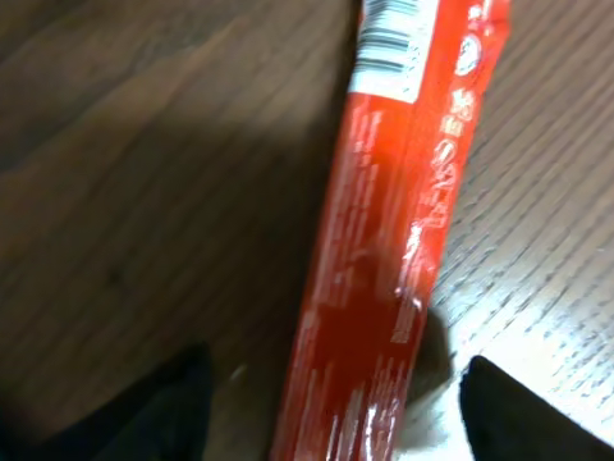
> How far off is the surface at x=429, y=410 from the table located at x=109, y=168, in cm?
roughly 9.4 centimetres
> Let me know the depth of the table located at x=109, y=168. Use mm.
roughly 92 millimetres
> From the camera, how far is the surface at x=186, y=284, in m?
roughly 0.095 metres
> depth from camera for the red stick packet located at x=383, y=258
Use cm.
roughly 8.4 centimetres
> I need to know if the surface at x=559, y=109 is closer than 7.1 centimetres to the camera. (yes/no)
no
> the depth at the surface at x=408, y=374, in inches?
roughly 3.5 inches
